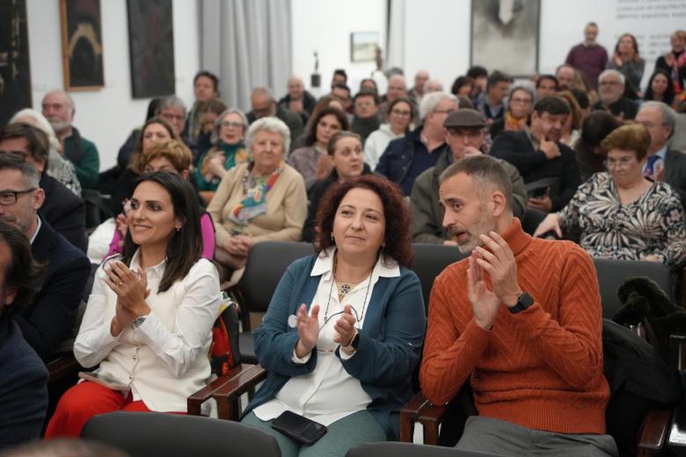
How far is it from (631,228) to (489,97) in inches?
209

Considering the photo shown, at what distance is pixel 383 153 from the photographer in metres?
5.71

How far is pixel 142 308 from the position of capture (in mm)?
2746

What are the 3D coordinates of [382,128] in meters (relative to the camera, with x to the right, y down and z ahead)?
(0.33, -0.84, 6.96)

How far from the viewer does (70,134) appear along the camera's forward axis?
632cm

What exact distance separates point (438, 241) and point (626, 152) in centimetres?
100

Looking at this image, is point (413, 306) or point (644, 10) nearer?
point (413, 306)

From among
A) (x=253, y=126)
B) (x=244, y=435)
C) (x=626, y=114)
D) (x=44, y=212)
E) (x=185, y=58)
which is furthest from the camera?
(x=185, y=58)

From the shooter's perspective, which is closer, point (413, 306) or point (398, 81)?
point (413, 306)

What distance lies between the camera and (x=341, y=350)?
2.58 metres

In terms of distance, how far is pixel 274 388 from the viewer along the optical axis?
8.91ft

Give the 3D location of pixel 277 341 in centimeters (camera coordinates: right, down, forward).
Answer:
(-21, 36, 266)

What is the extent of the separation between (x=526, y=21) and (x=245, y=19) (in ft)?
14.0

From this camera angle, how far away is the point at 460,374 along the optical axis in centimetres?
241

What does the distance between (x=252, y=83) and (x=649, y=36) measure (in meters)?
5.74

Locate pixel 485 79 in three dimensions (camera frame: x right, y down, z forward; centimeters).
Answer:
(182, -190, 1052)

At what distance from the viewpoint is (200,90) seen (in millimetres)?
8391

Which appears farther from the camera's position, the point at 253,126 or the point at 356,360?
the point at 253,126

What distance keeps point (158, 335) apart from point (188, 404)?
0.83 ft

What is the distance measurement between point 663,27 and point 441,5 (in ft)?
11.2

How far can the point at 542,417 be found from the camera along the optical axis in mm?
2375

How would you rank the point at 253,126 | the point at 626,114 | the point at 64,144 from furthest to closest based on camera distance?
the point at 626,114
the point at 64,144
the point at 253,126

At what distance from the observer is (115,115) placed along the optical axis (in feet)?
29.6
